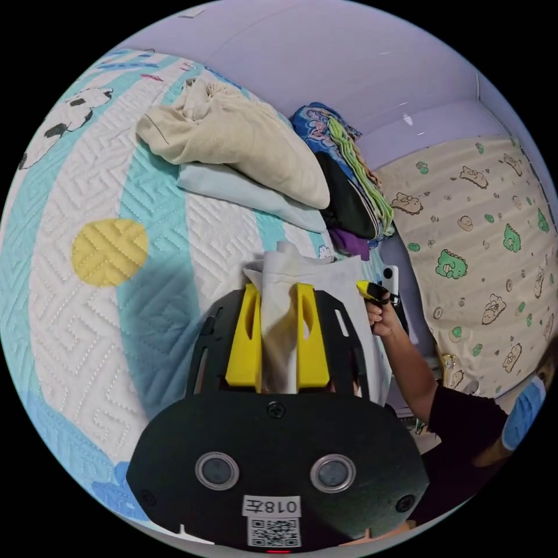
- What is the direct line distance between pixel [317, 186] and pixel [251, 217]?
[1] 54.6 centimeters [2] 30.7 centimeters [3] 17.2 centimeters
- [3] 17.2 centimeters
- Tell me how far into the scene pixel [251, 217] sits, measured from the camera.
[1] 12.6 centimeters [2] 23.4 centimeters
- [2] 23.4 centimeters
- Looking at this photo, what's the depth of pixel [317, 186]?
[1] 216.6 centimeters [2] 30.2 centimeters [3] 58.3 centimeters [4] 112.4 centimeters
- [2] 30.2 centimeters
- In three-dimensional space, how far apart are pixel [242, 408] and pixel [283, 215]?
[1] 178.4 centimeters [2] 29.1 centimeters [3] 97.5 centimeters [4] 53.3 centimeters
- [2] 29.1 centimeters
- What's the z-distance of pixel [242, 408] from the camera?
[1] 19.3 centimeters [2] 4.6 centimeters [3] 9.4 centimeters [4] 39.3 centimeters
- [2] 4.6 centimeters
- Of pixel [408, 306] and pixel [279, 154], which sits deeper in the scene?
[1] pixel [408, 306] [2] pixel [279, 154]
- [1] pixel [408, 306]
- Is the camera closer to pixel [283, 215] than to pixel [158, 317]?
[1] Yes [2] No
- [2] No
